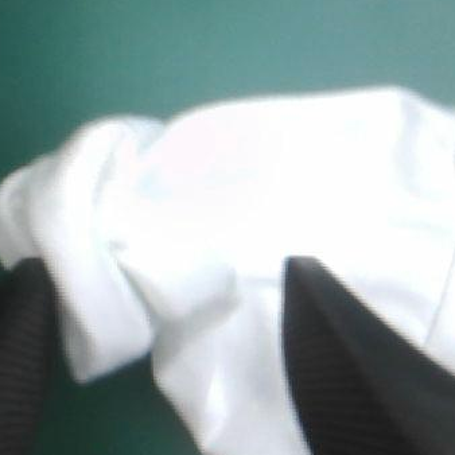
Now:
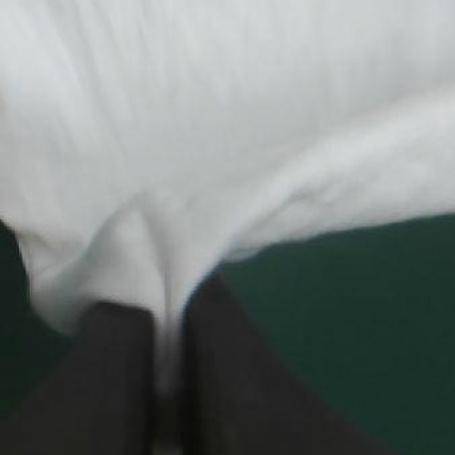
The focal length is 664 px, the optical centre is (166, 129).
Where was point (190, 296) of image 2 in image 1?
on the gripper
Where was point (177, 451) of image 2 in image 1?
on the gripper
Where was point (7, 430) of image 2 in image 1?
on the gripper
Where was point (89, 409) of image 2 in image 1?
on the gripper
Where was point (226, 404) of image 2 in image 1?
on the gripper
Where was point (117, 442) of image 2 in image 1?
on the gripper
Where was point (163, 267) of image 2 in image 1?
moved
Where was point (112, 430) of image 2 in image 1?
on the gripper
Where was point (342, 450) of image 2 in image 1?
on the gripper
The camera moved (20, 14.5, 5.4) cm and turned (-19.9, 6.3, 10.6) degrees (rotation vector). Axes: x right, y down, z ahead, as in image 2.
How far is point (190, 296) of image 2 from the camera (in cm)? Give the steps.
Match in image 1: it moves with the camera, so can't triangulate
Depth: about 9.9 cm
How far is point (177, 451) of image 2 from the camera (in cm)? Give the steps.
Match in image 1: it moves with the camera, so can't triangulate
Depth: about 11.0 cm
